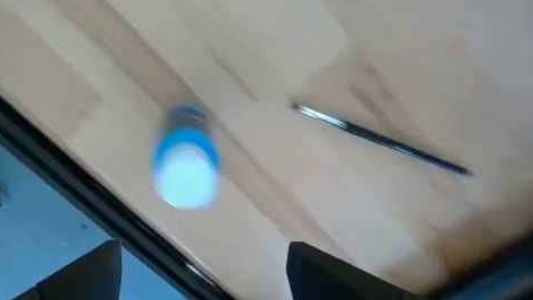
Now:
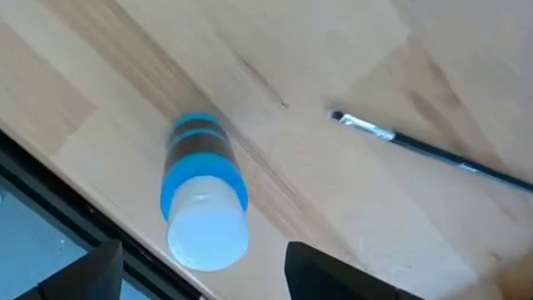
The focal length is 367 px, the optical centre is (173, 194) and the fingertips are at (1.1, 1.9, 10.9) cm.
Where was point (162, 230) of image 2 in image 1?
[159, 205]
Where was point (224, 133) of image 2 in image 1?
[207, 121]
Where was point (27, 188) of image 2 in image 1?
[47, 167]
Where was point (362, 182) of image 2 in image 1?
[321, 163]
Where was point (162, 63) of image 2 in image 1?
[154, 61]
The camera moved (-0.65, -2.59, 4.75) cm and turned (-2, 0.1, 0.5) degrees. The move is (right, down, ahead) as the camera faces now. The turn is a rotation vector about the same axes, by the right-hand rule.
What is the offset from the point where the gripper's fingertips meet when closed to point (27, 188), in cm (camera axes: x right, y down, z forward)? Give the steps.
Same point in image 1: (47, 167)
Lens distortion: small
Corrected for the turn = (47, 167) rotated by (2, -0.1, -0.5) degrees = (46, 155)
Disparity in y = 155 - 188 = -33 px
Pixels from centre = 155 - 194 = -39 px
Depth = (focal length * move down - pixels from centre * move ahead) / disparity = (367 * (-2.59) - (-39) * 4.75) / (-33) = (-950.53 - (-185.25)) / (-33) = -765.28 / (-33) = 23.2 cm
Right of the camera = (x - centre x) * depth / focal length = (27 - 173) * 23.2 / 367 = -9.2 cm
Down from the camera = (y - centre y) * depth / focal length = (188 - 194) * 23.2 / 367 = -0.4 cm
From the fingertips = (right, down, depth) - fingertips = (-9.2, -0.4, 23.2) - (1.1, 1.9, 10.9) = (-10.3, -2.3, 12.3) cm
Between the fingers? no
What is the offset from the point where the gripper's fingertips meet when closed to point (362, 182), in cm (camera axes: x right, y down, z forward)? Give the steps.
Same point in image 1: (321, 163)
Lens distortion: small
Corrected for the turn = (321, 163) rotated by (2, -0.1, -0.5) degrees = (320, 149)
Disparity in x = 320 - 362 = -42 px
Pixels from centre = 320 - 173 = 147 px
Depth = (focal length * move right - pixels from centre * move ahead) / disparity = (367 * (-0.65) - 147 * 4.75) / (-42) = (-238.55 - 698.25) / (-42) = -936.8 / (-42) = 22.3 cm
Right of the camera = (x - centre x) * depth / focal length = (362 - 173) * 22.3 / 367 = 11.5 cm
Down from the camera = (y - centre y) * depth / focal length = (182 - 194) * 22.3 / 367 = -0.7 cm
From the fingertips = (right, down, depth) - fingertips = (11.5, -0.7, 22.3) - (1.1, 1.9, 10.9) = (10.4, -2.6, 11.4) cm
Between the fingers? no
